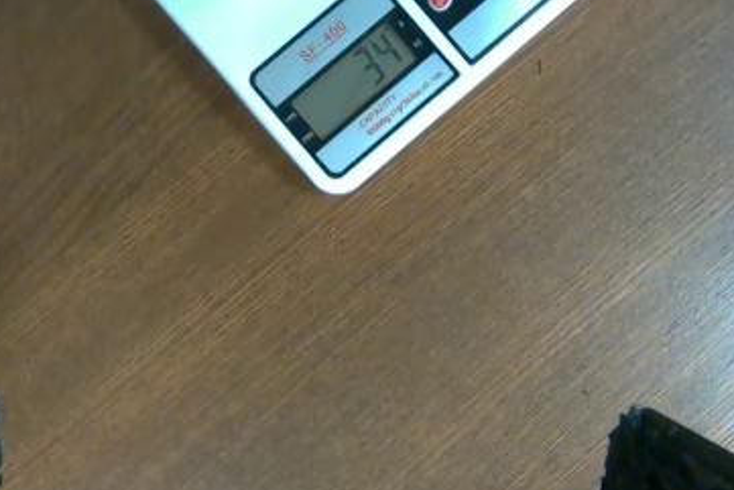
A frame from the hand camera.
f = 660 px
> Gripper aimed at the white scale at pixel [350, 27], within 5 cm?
yes
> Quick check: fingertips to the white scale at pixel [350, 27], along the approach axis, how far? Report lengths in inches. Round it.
approx. 8 in
